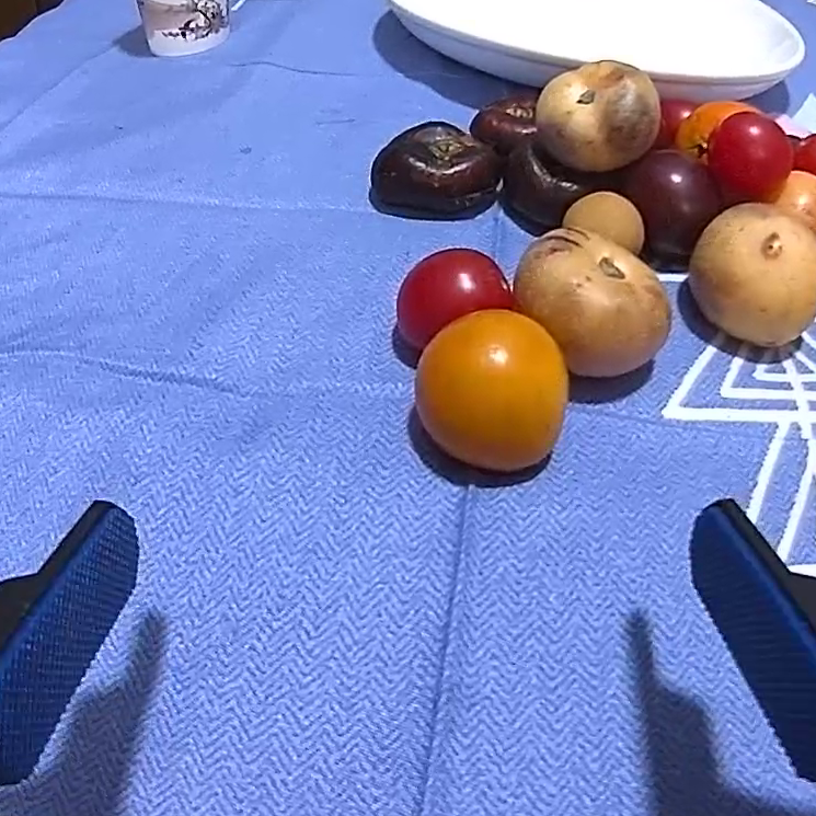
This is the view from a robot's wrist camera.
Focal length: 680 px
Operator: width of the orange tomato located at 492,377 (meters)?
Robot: About 0.035 m.
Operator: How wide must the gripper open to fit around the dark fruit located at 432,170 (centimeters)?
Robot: About 4.7 cm.
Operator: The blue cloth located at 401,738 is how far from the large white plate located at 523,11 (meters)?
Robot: About 0.413 m.
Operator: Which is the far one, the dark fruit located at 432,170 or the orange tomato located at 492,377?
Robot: The dark fruit.
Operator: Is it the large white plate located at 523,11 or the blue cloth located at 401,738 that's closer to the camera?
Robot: The blue cloth.
